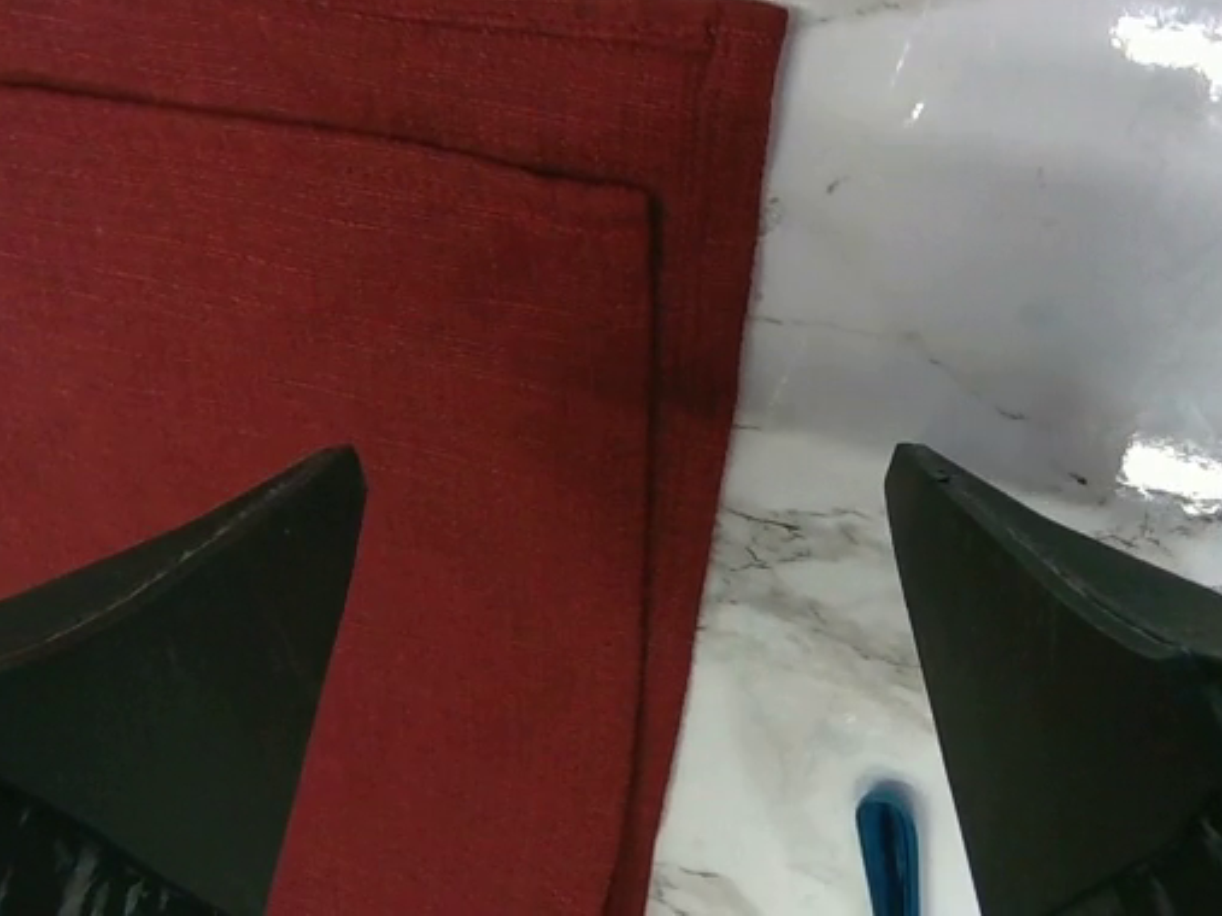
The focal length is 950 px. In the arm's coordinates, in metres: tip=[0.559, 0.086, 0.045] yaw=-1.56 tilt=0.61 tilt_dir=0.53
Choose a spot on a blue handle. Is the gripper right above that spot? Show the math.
Blue handle: at (885, 820)
Where the gripper would land: (665, 412)
Error right in the image ~ 0.044 m
Error up in the image ~ -0.083 m
Image right, in the arm's axes = (cos(yaw), sin(yaw)) = (cos(-1.56), sin(-1.56)) = (0.011, -1.000)
Image up, in the arm's axes = (-sin(yaw), cos(yaw)) = (1.000, 0.011)
Move = error right * image right + error up * image up = 0.044 * (0.011, -1.000) + (-0.083) * (1.000, 0.011) = (-0.083, -0.045) m
Goal = tip + move = (0.559, 0.086) + (-0.083, -0.045) = (0.476, 0.041) m
Length of the move = sqrt((-0.083)**2 + (-0.045)**2) = 0.094 m
Lined up (within 0.02 m)? 0.094 >= 0.02, so no
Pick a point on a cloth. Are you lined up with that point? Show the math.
Cloth: at (237, 206)
Where the gripper would land: (665, 412)
Error right in the image ~ -0.086 m
Error up in the image ~ 0.033 m
Image right, in the arm's axes = (cos(yaw), sin(yaw)) = (cos(-1.56), sin(-1.56)) = (0.011, -1.000)
Image up, in the arm's axes = (-sin(yaw), cos(yaw)) = (1.000, 0.011)
Move = error right * image right + error up * image up = -0.086 * (0.011, -1.000) + 0.033 * (1.000, 0.011) = (0.032, 0.086) m
Goal = tip + move = (0.559, 0.086) + (0.032, 0.086) = (0.591, 0.172) m
Length of the move = sqrt(0.032**2 + 0.086**2) = 0.092 m
Lined up (within 0.02 m)? 0.092 >= 0.02, so no
